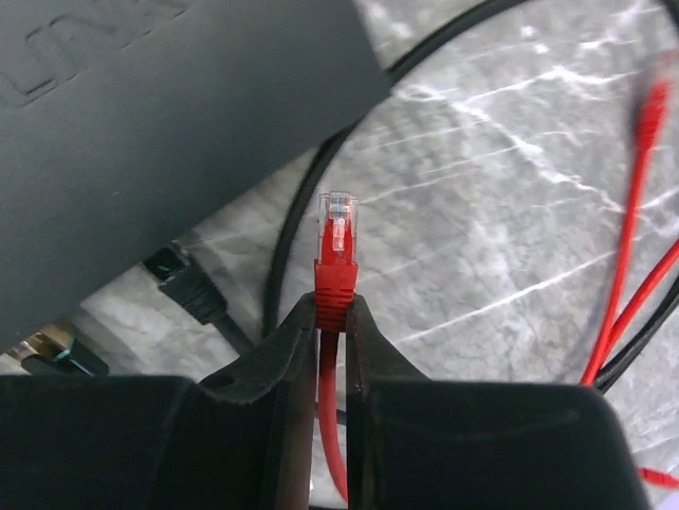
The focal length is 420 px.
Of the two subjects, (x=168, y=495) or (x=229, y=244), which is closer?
(x=168, y=495)

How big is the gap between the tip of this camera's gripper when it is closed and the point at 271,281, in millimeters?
27

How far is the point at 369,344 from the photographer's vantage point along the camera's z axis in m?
0.10

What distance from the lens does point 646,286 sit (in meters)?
0.26

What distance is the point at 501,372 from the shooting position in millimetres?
241

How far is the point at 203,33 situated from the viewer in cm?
10.0

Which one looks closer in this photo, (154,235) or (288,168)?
(154,235)

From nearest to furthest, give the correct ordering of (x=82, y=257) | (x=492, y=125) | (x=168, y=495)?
(x=168, y=495), (x=82, y=257), (x=492, y=125)

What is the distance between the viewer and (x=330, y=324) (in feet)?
0.42

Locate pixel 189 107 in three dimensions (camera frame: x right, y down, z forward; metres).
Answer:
(-0.040, -0.036, 0.104)

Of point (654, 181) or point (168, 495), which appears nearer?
point (168, 495)

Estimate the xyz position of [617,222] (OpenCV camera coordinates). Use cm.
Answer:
(15.0, -1.7, 23.0)

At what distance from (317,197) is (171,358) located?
0.08m

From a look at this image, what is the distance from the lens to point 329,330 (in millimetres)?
125

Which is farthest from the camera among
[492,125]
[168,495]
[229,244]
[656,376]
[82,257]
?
[656,376]

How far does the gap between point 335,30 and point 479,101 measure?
7.8 cm

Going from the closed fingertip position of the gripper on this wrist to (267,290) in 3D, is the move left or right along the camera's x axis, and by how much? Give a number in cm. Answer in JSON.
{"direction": "left", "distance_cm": 2.5}

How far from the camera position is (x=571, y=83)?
18.1 centimetres

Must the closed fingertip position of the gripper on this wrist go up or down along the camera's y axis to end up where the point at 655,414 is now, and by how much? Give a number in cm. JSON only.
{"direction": "down", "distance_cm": 11.9}

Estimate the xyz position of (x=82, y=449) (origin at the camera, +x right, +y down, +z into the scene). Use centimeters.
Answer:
(-2.0, 1.5, 3.2)

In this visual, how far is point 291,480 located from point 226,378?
0.068ft

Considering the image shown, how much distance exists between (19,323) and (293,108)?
0.09 m

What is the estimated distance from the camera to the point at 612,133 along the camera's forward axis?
0.20 m

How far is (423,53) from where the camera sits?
0.481ft

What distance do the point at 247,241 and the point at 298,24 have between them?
7.4 centimetres

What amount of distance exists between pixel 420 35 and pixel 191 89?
0.281ft

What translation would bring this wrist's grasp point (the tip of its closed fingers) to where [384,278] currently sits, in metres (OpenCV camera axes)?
(0.021, -0.007, 0.032)
